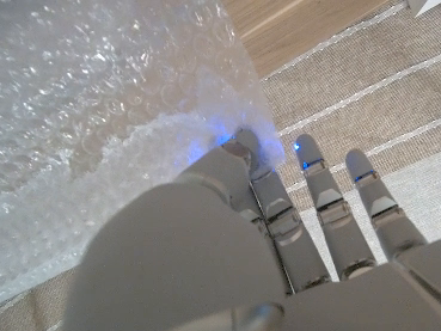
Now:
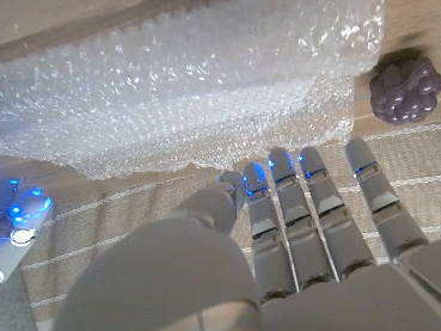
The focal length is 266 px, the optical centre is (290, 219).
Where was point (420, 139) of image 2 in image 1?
[352, 43]
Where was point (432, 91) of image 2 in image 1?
out of view
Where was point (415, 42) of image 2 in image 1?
out of view
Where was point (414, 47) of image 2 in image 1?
out of view
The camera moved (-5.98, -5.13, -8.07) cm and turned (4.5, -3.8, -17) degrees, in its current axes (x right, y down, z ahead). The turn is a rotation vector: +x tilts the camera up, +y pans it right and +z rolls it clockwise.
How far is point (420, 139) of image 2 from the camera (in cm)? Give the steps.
Match in image 1: (352, 43)
Lens distortion: small, but non-square pixels can throw off triangulation
Estimated depth ≈ 61.0 cm
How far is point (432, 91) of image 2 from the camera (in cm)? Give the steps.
Match in image 1: out of view, so can't triangulate
Estimated depth ≈ 25.7 cm
